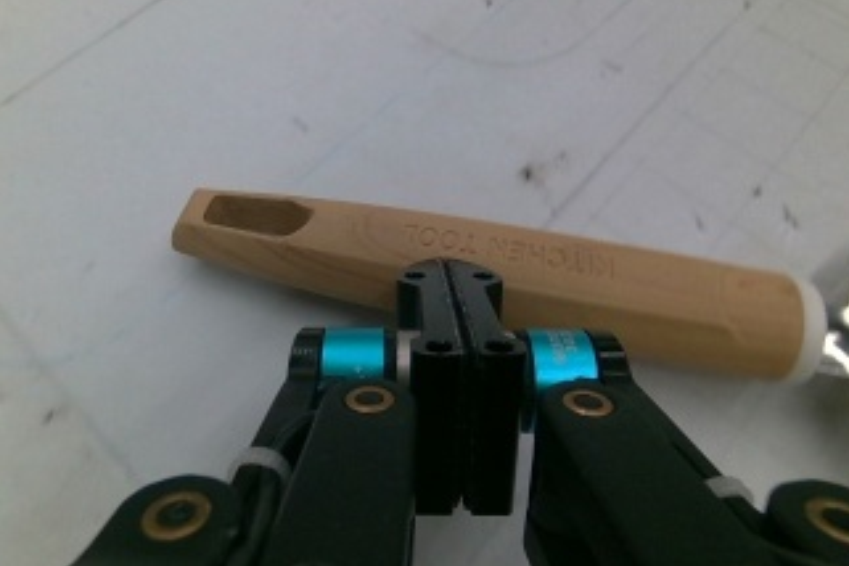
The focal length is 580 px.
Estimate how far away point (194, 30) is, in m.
0.156
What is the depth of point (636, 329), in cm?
9.4
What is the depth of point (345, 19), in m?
0.157
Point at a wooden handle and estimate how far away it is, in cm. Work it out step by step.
Pixel: (702, 313)
Edge pixels: (181, 219), (821, 335)
Size in the image = sqrt((821 - 181)**2 + (335 - 219)**2) = 650 px
Real size ~ 12.5 cm
Depth = focal length * real size / size in the image = 580 * 12.5 / 650 = 11.2 cm
